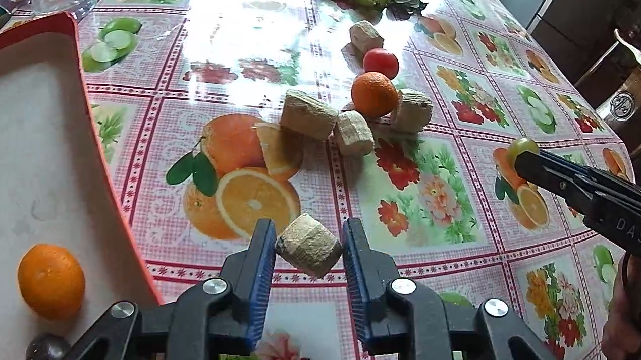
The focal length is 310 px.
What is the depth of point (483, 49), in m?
0.403
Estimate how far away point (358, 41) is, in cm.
29.1
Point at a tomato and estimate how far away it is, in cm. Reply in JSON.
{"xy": [380, 61], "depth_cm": 25.8}
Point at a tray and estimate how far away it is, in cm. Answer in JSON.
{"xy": [46, 163], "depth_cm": 14.1}
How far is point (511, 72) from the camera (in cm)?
38.7
